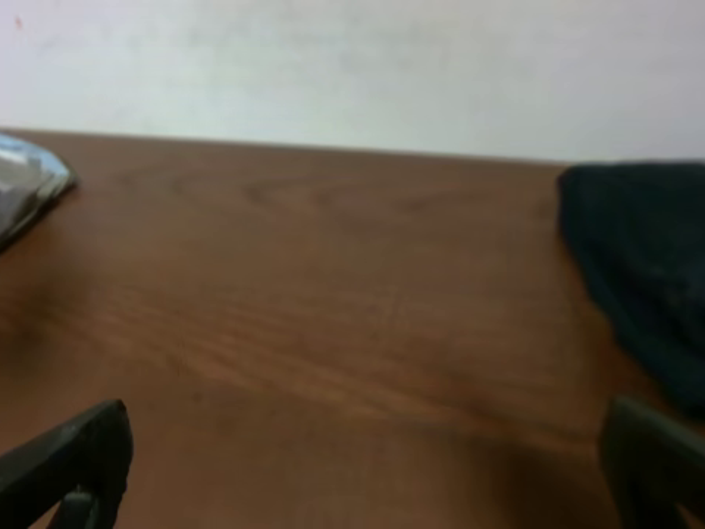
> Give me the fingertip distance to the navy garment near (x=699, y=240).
349 mm.
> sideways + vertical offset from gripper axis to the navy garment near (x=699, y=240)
Right 241 mm and down 55 mm.
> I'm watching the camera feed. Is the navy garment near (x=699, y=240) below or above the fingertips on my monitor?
Above.
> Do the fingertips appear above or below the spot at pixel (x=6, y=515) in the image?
Above.
